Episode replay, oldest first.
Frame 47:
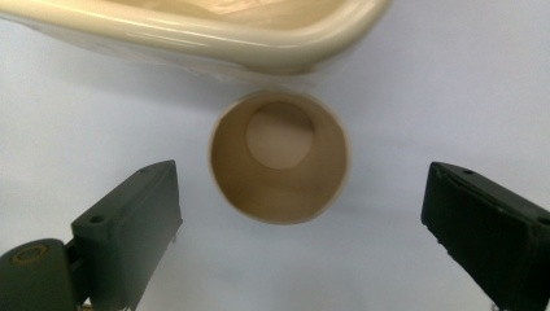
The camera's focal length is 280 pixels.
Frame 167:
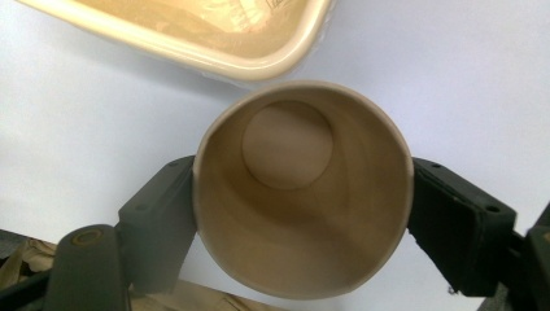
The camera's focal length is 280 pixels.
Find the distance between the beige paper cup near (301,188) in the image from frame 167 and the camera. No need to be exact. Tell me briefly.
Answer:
Around 166 mm.
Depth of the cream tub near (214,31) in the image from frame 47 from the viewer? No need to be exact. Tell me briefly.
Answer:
Around 72 mm.
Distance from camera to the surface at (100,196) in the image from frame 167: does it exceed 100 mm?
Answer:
Yes.
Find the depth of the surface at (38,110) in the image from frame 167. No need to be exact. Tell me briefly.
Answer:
About 260 mm from the camera.
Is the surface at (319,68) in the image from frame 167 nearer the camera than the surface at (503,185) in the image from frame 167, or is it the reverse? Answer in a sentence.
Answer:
Pretty sure it's the surface at (319,68) in the image from frame 167.
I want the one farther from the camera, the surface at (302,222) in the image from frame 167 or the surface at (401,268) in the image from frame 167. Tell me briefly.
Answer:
The surface at (401,268) in the image from frame 167.
